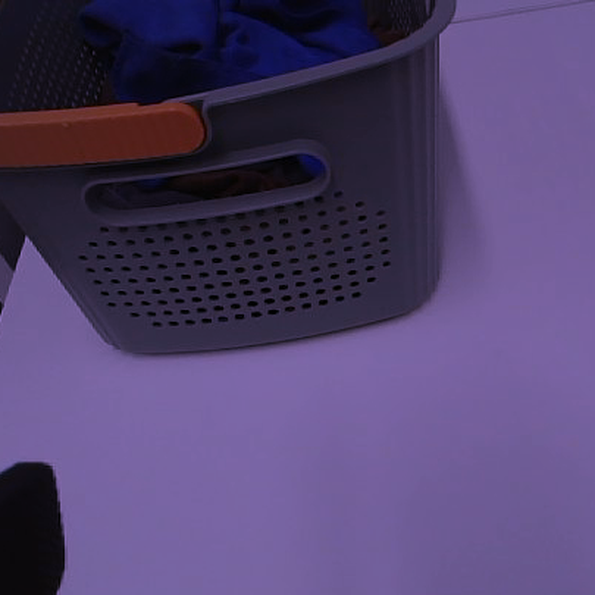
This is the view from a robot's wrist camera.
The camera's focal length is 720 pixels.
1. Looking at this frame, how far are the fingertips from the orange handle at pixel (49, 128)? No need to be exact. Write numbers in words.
Two hundred sixty-one millimetres
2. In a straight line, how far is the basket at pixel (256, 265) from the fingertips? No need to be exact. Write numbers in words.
Two hundred ninety-seven millimetres
